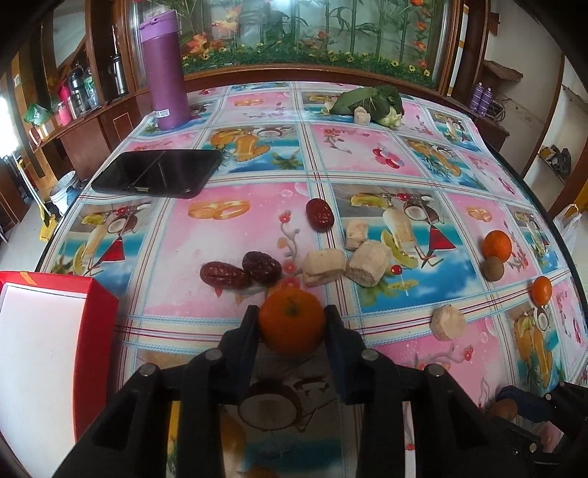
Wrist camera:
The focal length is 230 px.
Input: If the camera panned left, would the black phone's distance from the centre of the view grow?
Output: no
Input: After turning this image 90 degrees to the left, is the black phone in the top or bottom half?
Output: bottom
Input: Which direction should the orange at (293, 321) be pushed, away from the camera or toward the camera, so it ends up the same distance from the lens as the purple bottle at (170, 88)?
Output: away from the camera
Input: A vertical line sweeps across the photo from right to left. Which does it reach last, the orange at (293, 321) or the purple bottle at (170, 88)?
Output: the purple bottle
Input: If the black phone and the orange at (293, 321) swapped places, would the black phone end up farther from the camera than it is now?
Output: no
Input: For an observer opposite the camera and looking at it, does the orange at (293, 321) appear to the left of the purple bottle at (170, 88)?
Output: yes
